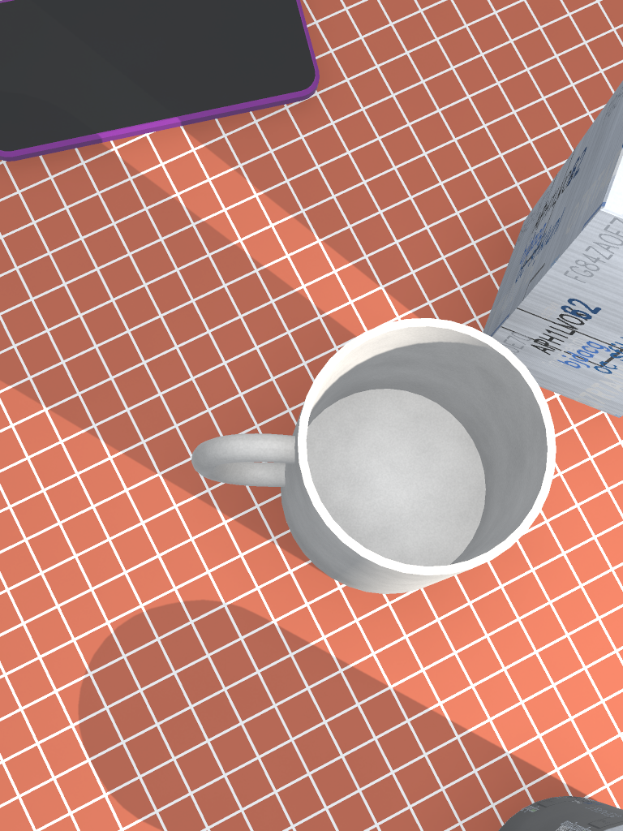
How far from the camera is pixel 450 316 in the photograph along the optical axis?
23.66 inches

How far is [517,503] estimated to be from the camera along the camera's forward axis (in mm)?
510

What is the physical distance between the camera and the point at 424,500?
0.581 meters

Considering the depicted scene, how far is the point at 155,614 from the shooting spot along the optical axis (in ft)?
1.864

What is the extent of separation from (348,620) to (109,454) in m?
0.121

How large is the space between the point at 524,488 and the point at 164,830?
201 millimetres

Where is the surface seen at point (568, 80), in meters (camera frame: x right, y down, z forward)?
(0.116, -0.151, 0.625)

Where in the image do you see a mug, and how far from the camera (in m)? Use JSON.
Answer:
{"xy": [405, 457], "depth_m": 0.584}

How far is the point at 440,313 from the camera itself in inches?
23.65

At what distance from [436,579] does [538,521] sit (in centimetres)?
11.0

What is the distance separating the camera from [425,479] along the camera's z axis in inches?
22.94

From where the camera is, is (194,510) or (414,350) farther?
(194,510)

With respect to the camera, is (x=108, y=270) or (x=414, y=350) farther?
(x=108, y=270)

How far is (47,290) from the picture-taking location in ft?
1.935

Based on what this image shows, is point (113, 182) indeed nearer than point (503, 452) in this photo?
No

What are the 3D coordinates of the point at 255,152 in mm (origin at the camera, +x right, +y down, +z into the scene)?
(-25, -115, 608)

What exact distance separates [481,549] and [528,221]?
0.156m

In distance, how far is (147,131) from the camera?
1.977 ft
